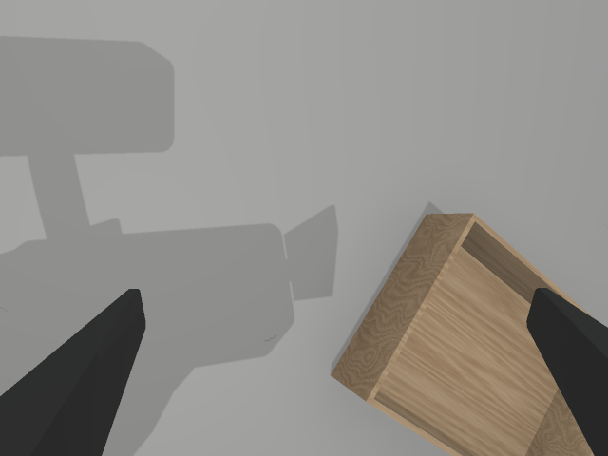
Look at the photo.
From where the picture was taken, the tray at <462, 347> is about 10.3 inches away.
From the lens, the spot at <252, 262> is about 8.7 inches away.
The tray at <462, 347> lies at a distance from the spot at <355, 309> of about 2.6 inches.
